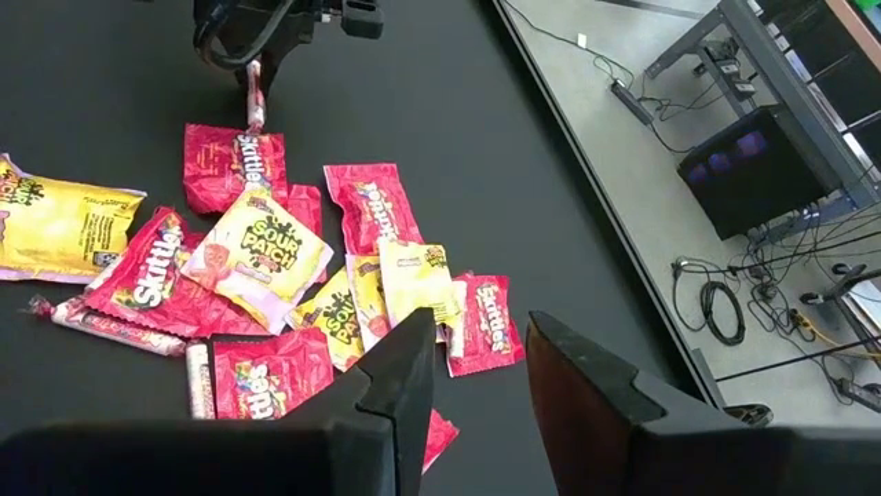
If the robot was trying to centre the yellow packet seen at column 258, row 261, did its aim overshoot to the left? Answer in JSON.
=> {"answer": "no"}
If you stood behind the camera looking the way it points, which hand would be on the side of the yellow packet seen at column 258, row 261: left or right? Answer in JSON.
=> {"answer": "left"}
